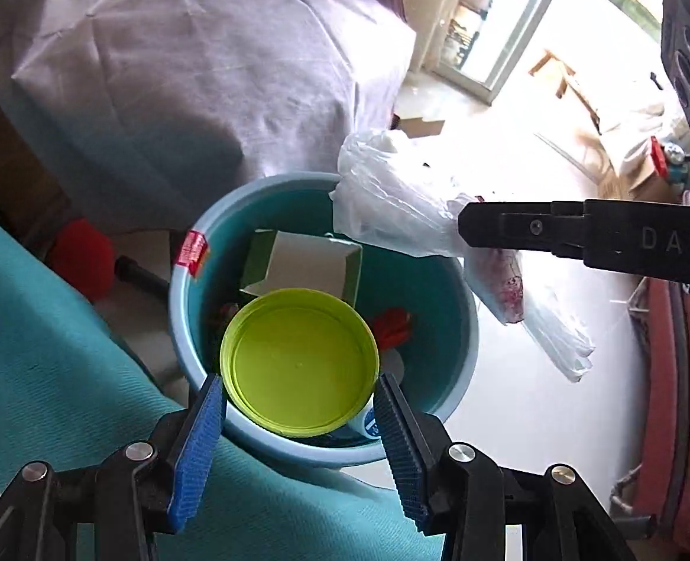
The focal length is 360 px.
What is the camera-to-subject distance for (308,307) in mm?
139

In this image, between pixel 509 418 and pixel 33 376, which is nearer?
pixel 33 376

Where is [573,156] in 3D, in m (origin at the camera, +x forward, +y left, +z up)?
(1.471, -1.153, 0.612)

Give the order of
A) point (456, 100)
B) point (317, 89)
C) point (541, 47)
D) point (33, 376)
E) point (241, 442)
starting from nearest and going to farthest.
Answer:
point (33, 376) → point (241, 442) → point (317, 89) → point (456, 100) → point (541, 47)

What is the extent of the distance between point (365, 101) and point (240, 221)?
22.9cm

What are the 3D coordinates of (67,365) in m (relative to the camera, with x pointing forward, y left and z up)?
(0.135, 0.133, -0.041)

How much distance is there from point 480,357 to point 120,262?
0.803 metres

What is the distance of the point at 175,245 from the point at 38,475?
0.488 metres

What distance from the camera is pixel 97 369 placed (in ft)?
0.461

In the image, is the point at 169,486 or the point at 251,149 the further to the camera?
the point at 251,149

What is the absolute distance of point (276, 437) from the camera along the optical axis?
7.72 inches

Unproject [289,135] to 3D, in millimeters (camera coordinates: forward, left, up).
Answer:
(308, 47, 132)

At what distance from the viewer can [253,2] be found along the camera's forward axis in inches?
12.92

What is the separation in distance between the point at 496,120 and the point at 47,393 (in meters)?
1.662

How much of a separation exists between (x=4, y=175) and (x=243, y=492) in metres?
0.568

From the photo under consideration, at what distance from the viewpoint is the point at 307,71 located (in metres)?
0.320

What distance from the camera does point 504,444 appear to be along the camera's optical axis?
0.702m

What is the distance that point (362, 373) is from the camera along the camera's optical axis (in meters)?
0.130

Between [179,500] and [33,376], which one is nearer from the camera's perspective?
[179,500]

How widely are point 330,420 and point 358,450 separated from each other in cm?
10.4

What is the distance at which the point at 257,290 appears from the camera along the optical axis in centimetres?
28.7

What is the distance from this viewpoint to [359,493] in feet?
0.688

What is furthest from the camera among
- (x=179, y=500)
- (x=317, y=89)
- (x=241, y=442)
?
(x=317, y=89)
